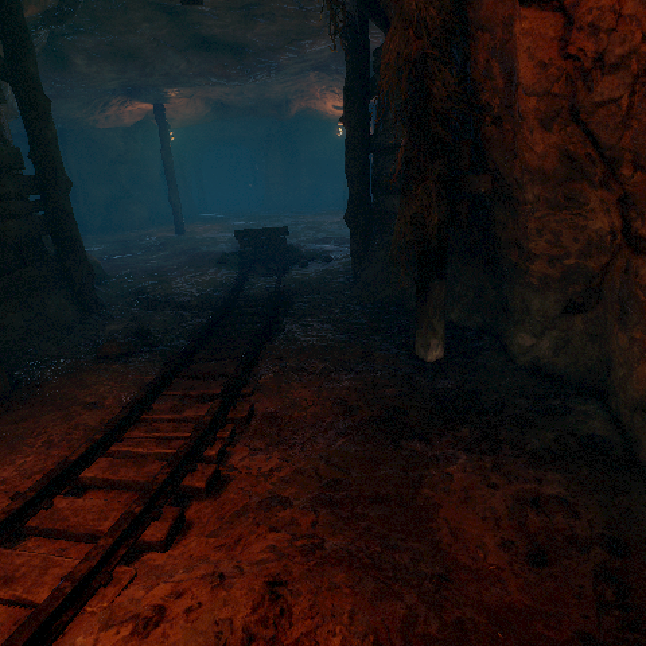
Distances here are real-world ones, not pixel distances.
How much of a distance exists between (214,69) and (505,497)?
491 inches

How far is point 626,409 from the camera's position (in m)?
2.87

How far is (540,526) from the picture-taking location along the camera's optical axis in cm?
227

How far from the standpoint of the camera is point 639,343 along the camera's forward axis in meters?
2.69

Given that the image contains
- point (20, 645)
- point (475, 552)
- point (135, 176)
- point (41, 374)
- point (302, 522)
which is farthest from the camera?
point (135, 176)

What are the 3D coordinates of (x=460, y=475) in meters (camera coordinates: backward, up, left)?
(-2.73, -0.99, -0.89)

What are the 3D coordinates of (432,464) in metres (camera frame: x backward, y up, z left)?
(-2.91, -0.98, -0.76)

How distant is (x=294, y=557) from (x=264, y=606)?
32cm

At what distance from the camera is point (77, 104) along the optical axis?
14458 millimetres

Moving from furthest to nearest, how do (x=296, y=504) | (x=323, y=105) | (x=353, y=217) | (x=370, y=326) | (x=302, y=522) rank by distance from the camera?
(x=323, y=105) > (x=353, y=217) > (x=370, y=326) > (x=296, y=504) > (x=302, y=522)

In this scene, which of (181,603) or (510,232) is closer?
(181,603)

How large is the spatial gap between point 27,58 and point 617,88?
6237 mm

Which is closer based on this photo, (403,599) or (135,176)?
(403,599)

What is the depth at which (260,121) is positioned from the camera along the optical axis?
2595 centimetres

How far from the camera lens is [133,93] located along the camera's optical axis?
609 inches

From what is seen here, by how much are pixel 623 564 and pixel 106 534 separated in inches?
101

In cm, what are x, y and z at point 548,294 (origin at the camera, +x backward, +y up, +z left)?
(-366, 25, -195)

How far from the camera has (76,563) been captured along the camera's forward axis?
2.15 m

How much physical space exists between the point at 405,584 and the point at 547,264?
2.78 metres

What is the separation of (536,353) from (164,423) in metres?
3.33

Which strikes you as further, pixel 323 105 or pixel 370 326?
pixel 323 105

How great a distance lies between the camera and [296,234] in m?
15.0

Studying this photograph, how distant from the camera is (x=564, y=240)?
334cm
